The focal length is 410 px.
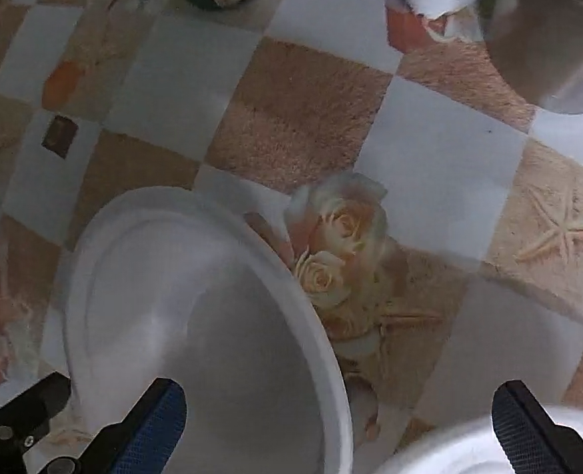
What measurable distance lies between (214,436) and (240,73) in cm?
15.5

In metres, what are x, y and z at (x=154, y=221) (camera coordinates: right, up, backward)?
(-0.045, 0.006, -0.130)

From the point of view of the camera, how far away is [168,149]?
0.576 feet

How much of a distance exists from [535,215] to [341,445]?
0.376 feet

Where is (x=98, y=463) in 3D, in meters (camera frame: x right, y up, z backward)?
(-0.042, -0.046, -0.070)

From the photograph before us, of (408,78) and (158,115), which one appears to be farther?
(158,115)

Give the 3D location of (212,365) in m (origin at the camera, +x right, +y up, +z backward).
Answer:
(-0.034, -0.053, -0.165)

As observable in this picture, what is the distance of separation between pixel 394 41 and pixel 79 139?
0.514 feet

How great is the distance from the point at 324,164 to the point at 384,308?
61 millimetres

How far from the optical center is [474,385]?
145 millimetres

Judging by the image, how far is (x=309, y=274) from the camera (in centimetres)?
16.0

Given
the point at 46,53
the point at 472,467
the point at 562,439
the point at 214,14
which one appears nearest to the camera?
the point at 562,439

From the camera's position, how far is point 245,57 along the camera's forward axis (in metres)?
0.170

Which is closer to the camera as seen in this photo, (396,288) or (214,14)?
(396,288)

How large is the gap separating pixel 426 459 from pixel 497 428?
0.027 meters

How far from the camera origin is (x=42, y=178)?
191 mm

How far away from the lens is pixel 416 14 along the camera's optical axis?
0.156 m

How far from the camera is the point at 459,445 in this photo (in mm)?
107

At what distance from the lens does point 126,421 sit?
3.36 inches

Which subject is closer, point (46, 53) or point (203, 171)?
point (203, 171)

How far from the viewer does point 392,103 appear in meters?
0.157

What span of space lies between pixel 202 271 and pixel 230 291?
14 millimetres

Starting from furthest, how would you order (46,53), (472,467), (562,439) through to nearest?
1. (46,53)
2. (472,467)
3. (562,439)
